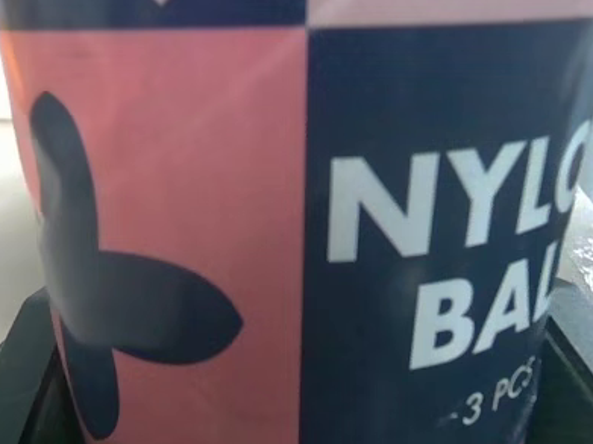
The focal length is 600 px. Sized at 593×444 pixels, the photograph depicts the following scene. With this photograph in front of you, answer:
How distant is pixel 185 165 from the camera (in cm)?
4.8

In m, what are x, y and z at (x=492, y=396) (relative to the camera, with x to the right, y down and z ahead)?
(0.018, 0.017, 0.058)

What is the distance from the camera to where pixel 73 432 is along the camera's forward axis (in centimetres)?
6.3

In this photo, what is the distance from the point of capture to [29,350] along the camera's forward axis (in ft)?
0.211

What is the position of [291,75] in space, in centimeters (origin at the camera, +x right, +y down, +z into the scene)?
(0.0, -1.1, 4.5)

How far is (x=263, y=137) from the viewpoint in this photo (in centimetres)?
4.6

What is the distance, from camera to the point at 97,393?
55 mm

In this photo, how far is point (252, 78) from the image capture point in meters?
0.045

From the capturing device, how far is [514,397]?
61 mm

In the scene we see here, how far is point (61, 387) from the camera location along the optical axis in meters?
0.062
